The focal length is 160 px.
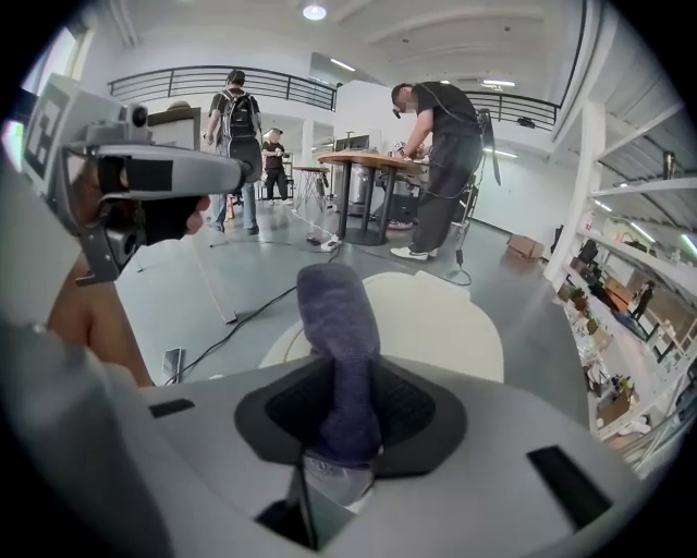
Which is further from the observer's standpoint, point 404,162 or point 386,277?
point 404,162

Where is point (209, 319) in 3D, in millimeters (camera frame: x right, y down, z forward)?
(-622, 209, 588)

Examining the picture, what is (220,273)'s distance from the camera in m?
0.922

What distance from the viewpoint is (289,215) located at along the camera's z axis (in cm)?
243.5

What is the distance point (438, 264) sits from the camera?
1305 mm

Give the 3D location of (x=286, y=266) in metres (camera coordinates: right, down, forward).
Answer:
(-0.416, -0.044, 1.057)

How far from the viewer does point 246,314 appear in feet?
2.163

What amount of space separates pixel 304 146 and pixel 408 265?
16.575 feet

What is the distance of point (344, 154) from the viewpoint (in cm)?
100.6

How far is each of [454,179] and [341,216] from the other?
1.022 metres

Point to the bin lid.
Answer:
[447, 320]

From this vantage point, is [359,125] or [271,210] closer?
[271,210]

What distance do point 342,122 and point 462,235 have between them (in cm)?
438.5

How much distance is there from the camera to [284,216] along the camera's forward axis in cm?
233.6

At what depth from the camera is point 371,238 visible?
169.1 cm

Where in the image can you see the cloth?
[337, 327]

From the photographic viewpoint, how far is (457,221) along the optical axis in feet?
6.917

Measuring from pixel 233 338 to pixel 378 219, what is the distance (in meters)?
2.151

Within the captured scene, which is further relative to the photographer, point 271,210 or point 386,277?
point 271,210
